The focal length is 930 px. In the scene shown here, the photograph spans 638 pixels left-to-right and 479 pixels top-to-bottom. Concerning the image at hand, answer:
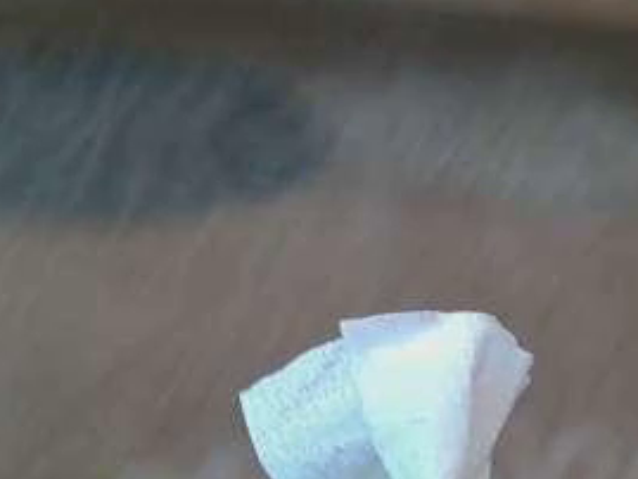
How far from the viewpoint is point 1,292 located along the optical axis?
0.513 metres

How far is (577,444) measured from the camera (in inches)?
17.35

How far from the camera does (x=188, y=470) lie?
404 mm

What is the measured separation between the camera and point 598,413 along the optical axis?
1.520ft

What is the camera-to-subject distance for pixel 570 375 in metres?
0.492

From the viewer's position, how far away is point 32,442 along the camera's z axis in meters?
0.411
